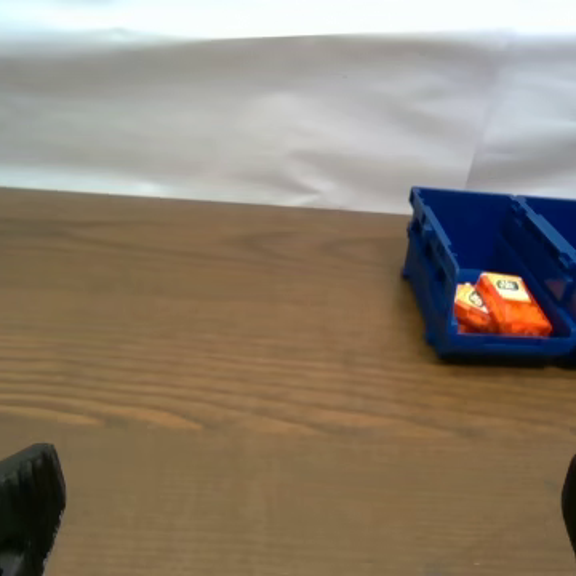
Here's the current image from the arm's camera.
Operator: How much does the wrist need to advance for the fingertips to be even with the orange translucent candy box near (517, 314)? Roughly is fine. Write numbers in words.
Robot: two hundred seventy millimetres
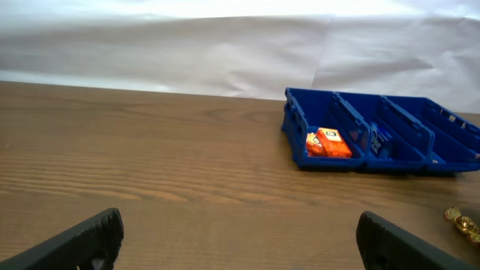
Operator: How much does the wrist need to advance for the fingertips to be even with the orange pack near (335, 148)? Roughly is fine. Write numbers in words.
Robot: two hundred sixty-eight millimetres
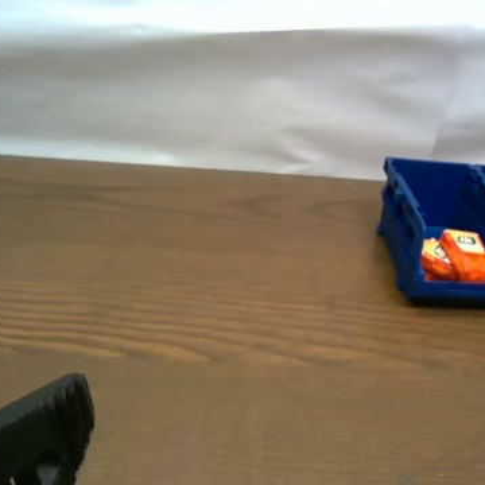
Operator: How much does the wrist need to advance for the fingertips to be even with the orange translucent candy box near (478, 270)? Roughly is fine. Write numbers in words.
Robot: two hundred sixty-six millimetres
